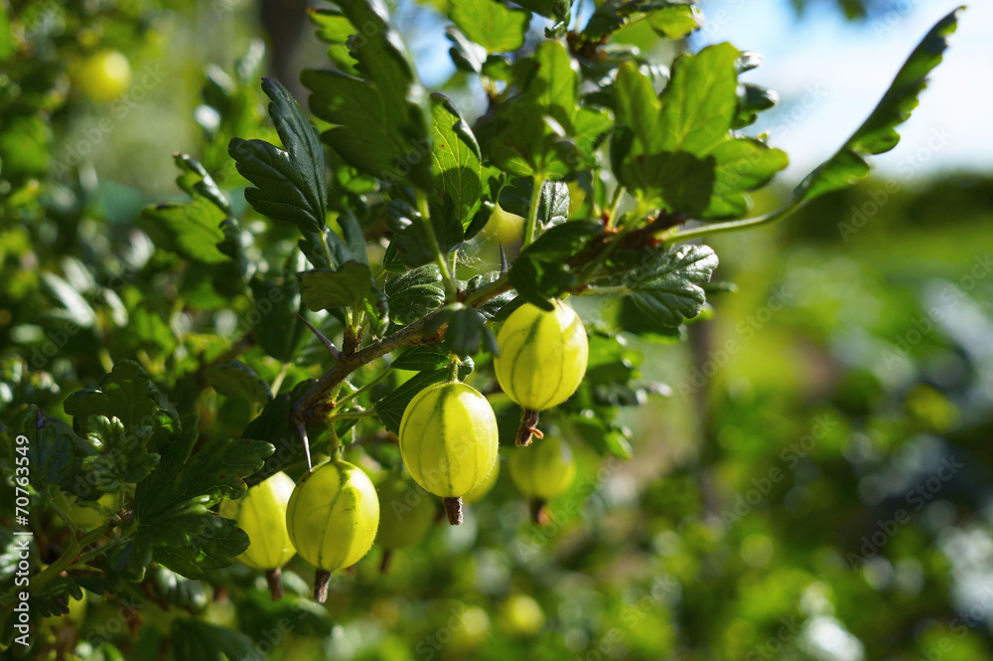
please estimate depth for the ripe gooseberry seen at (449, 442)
Somewhere near 155 mm.
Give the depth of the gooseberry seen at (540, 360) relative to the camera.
156 mm or so.
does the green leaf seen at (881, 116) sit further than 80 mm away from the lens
yes
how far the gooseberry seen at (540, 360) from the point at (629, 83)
Looks like 52 mm.
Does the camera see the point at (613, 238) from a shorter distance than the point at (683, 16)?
yes
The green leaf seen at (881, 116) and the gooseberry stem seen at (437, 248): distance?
~78 mm
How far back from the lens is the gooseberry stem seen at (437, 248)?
Approximately 148 mm.
